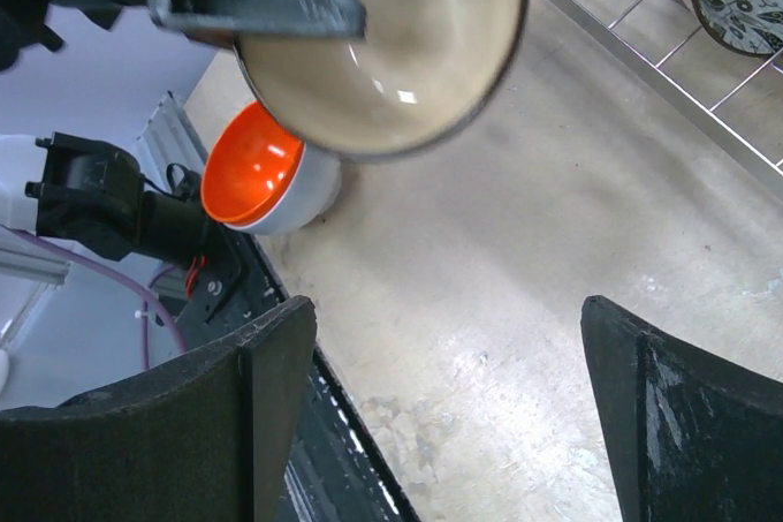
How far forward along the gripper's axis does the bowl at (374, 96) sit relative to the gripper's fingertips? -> 0.116 m
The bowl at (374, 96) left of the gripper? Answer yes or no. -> yes
